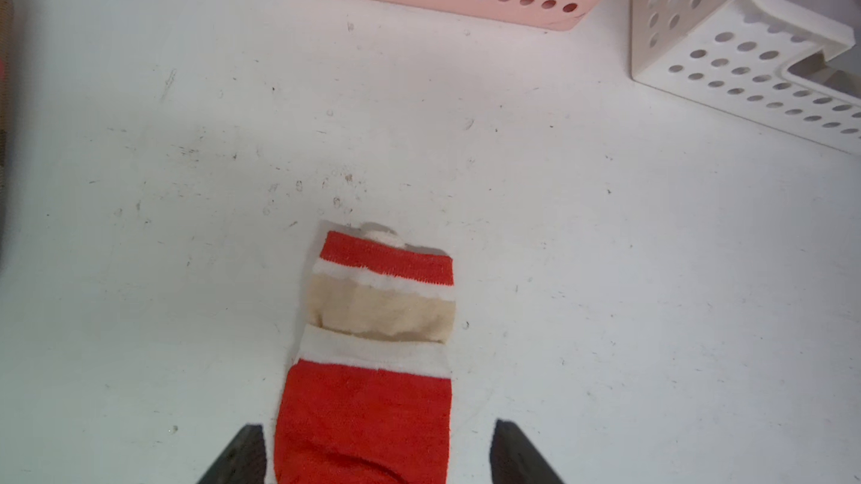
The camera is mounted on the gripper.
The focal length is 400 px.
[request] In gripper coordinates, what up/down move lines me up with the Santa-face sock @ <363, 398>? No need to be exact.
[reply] 7 centimeters down.
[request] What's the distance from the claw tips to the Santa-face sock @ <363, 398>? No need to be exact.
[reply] 10 centimeters.
